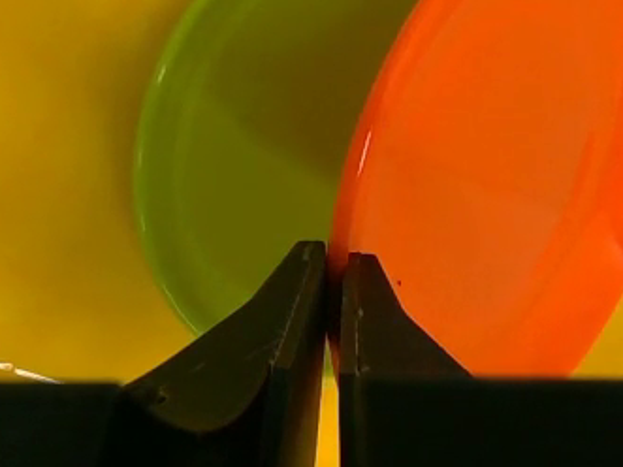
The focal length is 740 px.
Question: Could you estimate how far the green plate seen at 241,174 is from the camera? Measure in cm. Leave out the unit.
Answer: 21.6

Question: From this vantage point, how far off is pixel 12,38? Measure in cm. Leave out the unit.
Answer: 17.7

Question: Depth reading at pixel 381,42? Measure in cm. Leave out the unit.
Answer: 21.8

Question: Give me the depth of pixel 558,6. Measure in cm. Leave out the unit.
Answer: 18.2

Question: Can you tell how far pixel 578,34 is from the camera? Measure in cm. Leave out the unit.
Answer: 19.2

Question: Give me the direct distance from the green plate seen at 241,174 to pixel 12,38. Measure in cm. Leave out the unit.
Answer: 7.0

